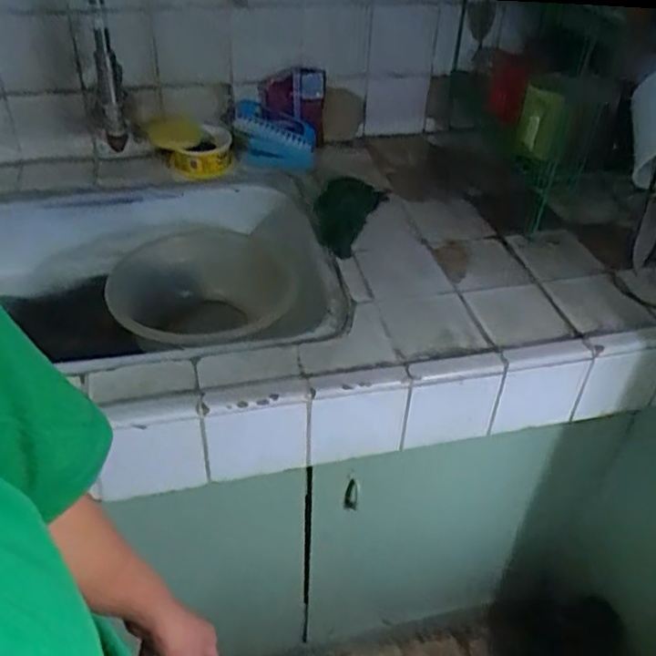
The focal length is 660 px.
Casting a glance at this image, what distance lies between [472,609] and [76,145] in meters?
1.066

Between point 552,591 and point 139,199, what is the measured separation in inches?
38.57

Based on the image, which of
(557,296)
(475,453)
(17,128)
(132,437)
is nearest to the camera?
(132,437)

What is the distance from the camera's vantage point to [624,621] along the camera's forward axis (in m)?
1.096

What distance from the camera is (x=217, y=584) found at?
1.099 meters

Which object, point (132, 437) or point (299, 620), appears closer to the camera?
point (132, 437)

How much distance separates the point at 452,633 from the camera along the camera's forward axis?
1.277 meters

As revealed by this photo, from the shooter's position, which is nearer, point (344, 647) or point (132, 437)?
point (132, 437)

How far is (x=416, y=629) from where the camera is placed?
123.5 cm

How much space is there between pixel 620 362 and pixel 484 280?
0.690 ft

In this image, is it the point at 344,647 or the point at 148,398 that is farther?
the point at 344,647

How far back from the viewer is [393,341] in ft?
2.546

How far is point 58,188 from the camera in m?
1.104

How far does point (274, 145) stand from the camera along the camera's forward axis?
1.175 meters

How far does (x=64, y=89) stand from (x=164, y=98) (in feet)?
0.564

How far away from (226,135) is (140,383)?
0.604 m

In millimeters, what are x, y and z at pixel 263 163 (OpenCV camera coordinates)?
(-117, -298, 1203)

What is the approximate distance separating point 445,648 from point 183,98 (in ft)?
3.718

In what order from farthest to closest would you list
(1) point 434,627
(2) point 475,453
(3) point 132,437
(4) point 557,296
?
(1) point 434,627 > (4) point 557,296 > (2) point 475,453 > (3) point 132,437

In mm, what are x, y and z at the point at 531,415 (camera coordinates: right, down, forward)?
(242, 103, 788)

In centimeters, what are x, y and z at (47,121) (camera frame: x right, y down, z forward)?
(-47.3, -34.9, 112.0)

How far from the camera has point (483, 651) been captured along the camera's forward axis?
1.249 m

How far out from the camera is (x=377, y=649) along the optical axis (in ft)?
4.161
